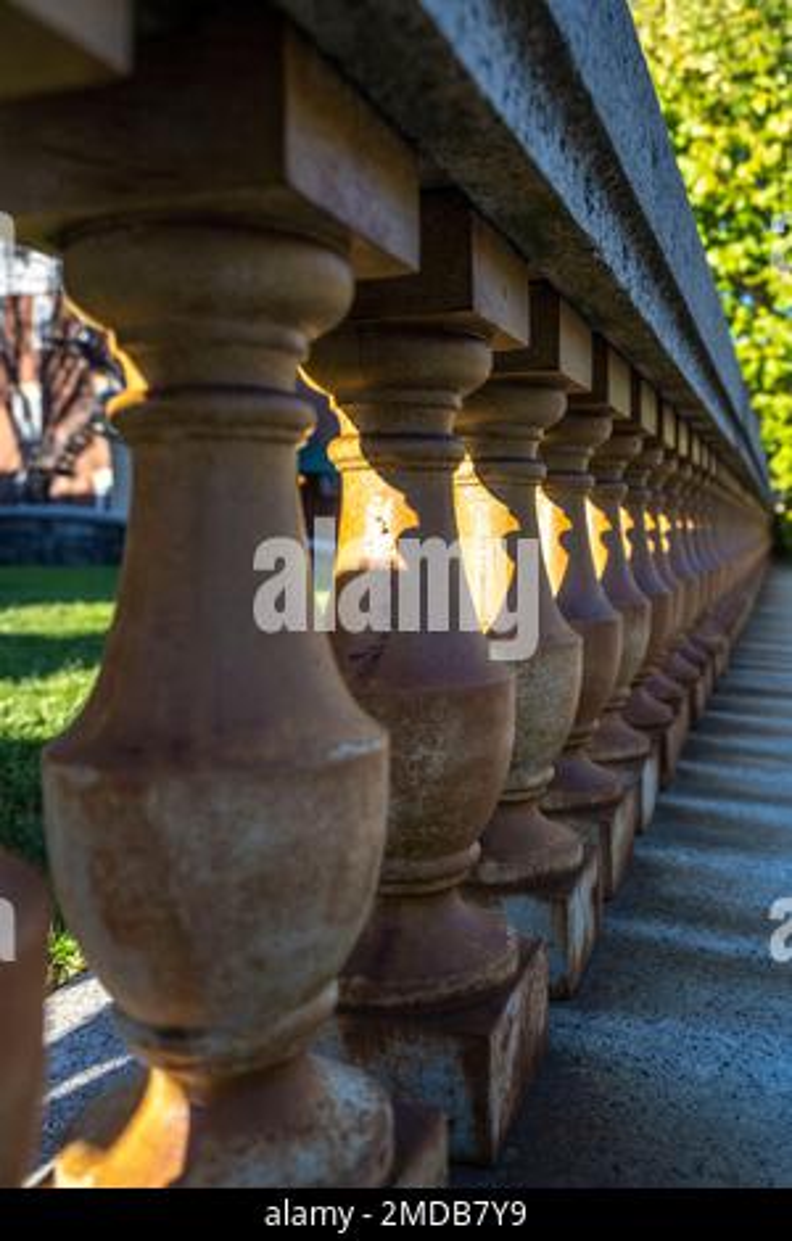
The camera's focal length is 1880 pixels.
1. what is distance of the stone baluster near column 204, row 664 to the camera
0.883 meters.
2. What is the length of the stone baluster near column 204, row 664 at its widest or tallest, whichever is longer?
0.550 meters.
